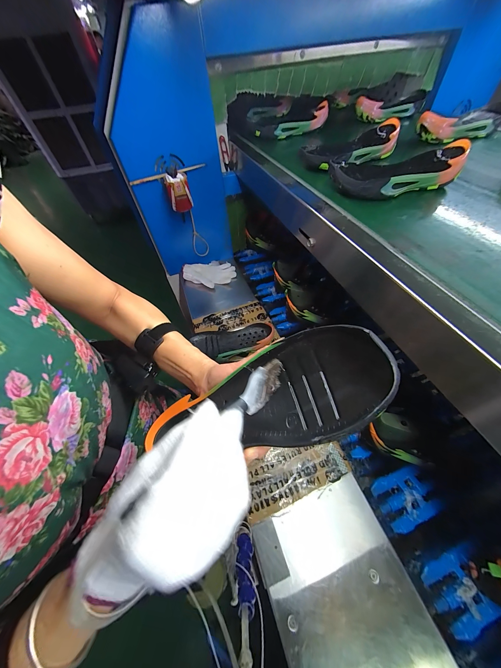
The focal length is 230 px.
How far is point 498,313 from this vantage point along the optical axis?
0.254 metres

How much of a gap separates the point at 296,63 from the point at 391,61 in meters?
0.320

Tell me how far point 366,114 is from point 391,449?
0.960 meters

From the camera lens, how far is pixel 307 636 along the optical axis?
36.1 cm

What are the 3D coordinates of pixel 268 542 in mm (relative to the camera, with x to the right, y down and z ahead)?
(34, 394, 430)

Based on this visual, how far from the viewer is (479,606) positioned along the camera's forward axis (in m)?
0.396

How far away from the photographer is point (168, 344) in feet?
1.071

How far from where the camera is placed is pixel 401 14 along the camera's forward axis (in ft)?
2.353

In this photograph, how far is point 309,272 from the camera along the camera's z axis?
2.520ft

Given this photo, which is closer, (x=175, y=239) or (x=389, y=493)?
(x=389, y=493)

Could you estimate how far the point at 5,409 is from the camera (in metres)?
0.142

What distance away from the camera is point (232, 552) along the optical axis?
1.565 ft

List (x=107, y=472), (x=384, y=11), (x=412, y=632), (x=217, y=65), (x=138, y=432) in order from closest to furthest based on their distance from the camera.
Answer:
(x=107, y=472), (x=138, y=432), (x=412, y=632), (x=217, y=65), (x=384, y=11)

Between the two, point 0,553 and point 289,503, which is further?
point 289,503

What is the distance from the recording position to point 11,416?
145 mm

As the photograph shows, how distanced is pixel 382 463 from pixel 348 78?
46.58 inches

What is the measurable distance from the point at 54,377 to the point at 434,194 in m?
0.652

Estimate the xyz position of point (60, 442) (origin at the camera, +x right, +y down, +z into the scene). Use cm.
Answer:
(-15.0, 8.6, 18.1)

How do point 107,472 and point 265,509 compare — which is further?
point 265,509

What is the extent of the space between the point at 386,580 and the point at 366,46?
1.267 metres

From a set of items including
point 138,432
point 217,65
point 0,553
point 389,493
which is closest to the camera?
point 0,553

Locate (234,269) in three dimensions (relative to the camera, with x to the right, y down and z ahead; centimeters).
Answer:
(-6.1, -25.5, 90.3)

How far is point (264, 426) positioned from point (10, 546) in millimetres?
188
